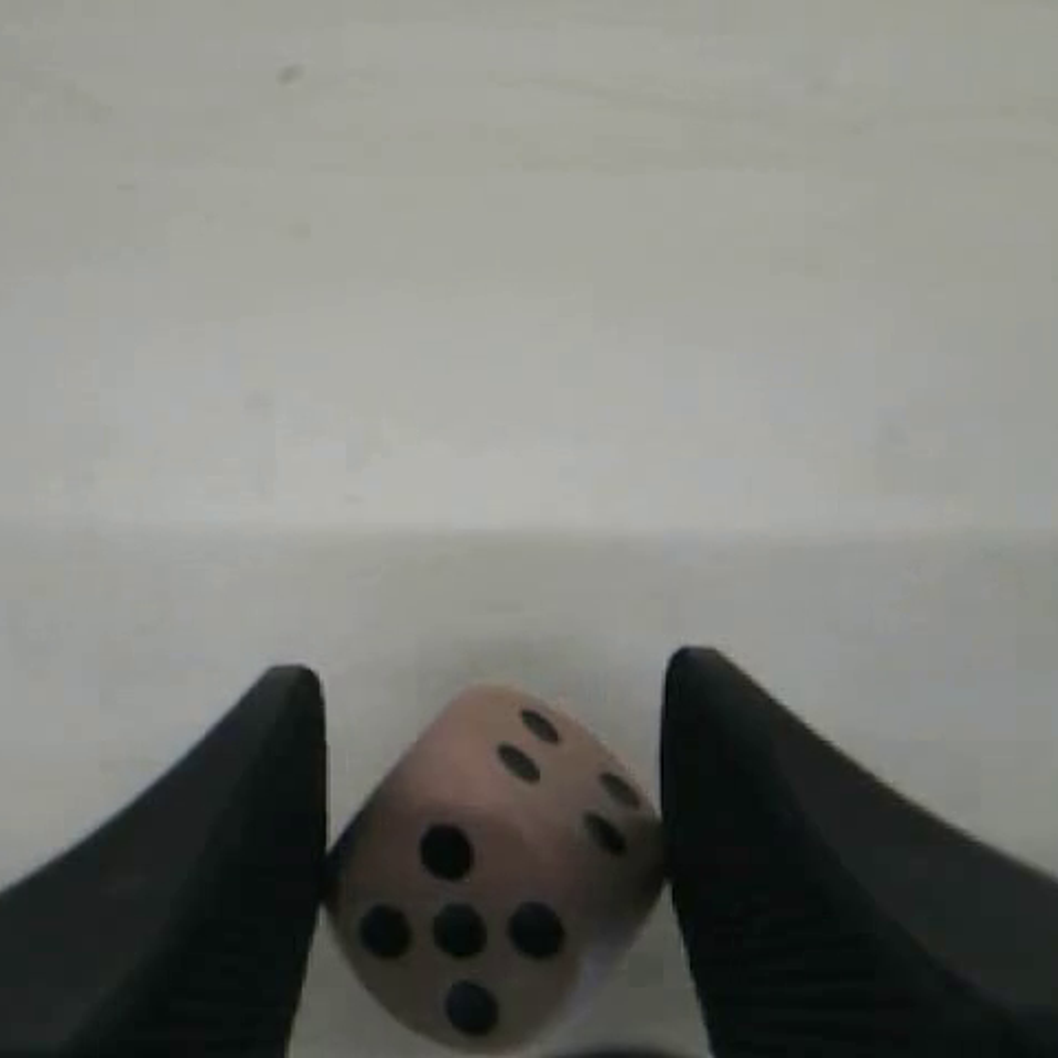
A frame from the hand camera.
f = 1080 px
Q: What's the actual width across the die at (499, 869)? Give it in cm. Round it.
A: 4 centimeters.
